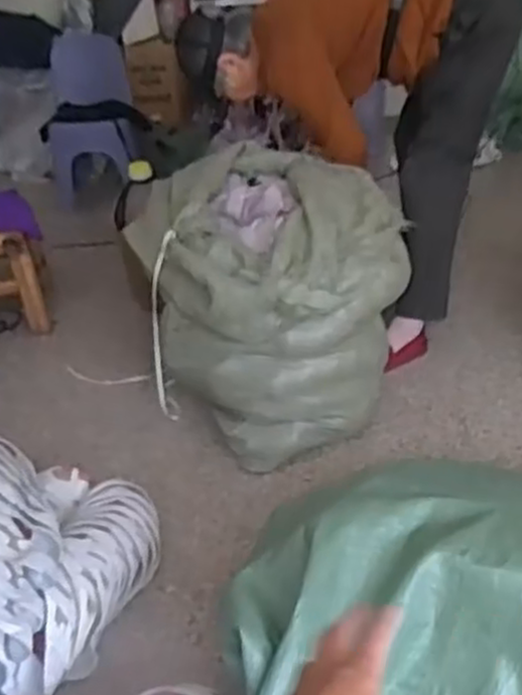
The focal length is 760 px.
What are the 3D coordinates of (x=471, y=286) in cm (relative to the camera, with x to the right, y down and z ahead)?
(69.2, -19.7, 247.7)

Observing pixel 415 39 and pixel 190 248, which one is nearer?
pixel 190 248

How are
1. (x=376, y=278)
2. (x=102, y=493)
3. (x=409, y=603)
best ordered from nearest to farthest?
(x=409, y=603)
(x=102, y=493)
(x=376, y=278)

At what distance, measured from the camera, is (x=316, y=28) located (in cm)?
192.6

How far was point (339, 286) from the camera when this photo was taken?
1.497 m

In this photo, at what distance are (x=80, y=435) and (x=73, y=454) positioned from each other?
0.099m

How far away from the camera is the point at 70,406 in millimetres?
1962

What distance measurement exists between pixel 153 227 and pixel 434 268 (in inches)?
27.31

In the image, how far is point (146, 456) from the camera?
5.655ft

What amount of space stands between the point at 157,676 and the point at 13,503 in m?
0.350

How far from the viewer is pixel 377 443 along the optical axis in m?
1.650

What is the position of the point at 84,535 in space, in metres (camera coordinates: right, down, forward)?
(-0.285, 0.308, 1.239)

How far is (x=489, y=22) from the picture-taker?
1.830m

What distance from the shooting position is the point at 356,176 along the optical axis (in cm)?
179.9

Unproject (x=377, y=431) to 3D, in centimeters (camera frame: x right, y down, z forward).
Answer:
(26.6, 19.2, 170.1)

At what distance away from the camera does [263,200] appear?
176.5cm

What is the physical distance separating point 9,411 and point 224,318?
2.438 ft

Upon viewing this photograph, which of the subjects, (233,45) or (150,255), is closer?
(150,255)

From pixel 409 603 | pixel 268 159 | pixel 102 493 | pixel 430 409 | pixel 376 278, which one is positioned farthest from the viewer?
pixel 268 159

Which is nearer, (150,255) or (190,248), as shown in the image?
(190,248)

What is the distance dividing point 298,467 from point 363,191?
2.078 feet

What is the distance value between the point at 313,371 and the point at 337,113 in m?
0.762

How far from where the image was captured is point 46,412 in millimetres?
1934
